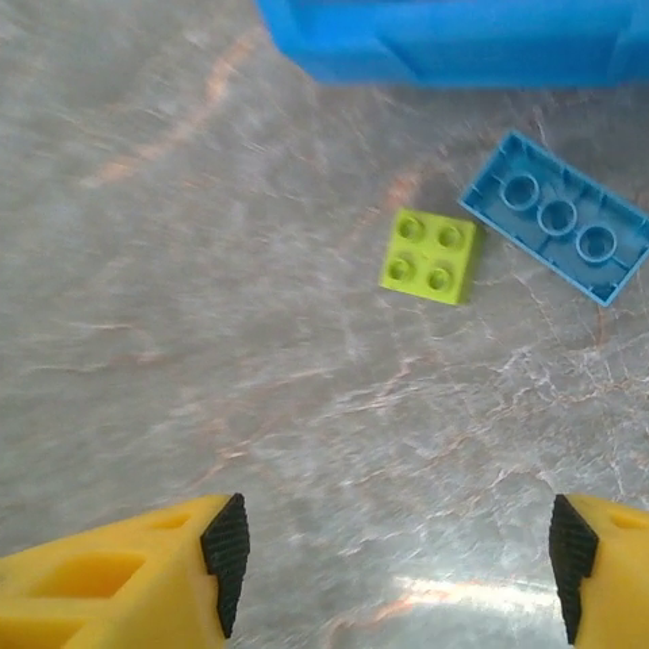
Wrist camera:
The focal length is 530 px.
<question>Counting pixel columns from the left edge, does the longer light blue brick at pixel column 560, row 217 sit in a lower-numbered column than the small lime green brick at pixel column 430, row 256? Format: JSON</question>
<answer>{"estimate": "no"}</answer>
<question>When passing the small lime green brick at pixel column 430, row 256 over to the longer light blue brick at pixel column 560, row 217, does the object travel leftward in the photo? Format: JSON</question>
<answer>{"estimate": "no"}</answer>
